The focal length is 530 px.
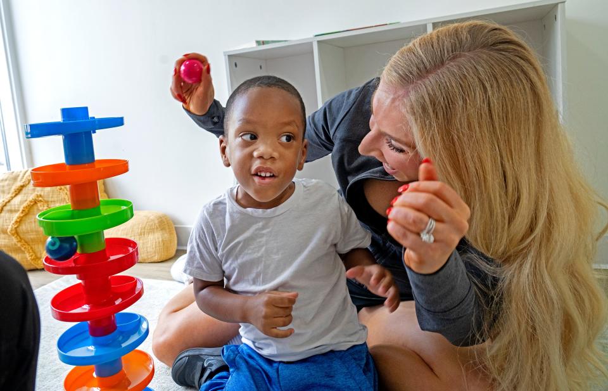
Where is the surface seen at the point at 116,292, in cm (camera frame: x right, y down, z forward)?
(-34, 17, 95)

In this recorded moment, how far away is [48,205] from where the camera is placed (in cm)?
251

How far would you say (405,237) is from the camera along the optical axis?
2.20 feet

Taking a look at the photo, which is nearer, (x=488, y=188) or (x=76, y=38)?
(x=488, y=188)

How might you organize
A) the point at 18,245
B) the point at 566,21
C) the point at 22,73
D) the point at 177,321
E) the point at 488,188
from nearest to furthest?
the point at 488,188, the point at 177,321, the point at 566,21, the point at 18,245, the point at 22,73

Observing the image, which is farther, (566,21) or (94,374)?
(566,21)

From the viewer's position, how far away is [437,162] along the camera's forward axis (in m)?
0.87

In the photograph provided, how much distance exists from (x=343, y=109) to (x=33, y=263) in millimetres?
1884

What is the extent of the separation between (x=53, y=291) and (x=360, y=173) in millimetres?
1419

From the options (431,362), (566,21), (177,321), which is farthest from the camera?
(566,21)

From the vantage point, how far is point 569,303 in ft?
3.00

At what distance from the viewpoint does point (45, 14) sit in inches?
112

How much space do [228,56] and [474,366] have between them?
4.91 ft

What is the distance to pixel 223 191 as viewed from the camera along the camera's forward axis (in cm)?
256

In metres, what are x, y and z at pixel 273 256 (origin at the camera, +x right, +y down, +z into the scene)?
(-0.06, 0.11, 0.96)

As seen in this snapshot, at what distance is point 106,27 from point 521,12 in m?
1.98

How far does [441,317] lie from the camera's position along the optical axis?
34.0 inches

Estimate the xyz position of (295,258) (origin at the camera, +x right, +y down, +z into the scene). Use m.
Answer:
(-0.02, 0.11, 0.96)

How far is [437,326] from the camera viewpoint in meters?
0.88

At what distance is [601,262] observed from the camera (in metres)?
1.95

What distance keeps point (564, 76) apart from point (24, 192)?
2346mm

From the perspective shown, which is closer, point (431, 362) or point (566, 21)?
point (431, 362)

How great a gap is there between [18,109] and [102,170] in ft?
8.15
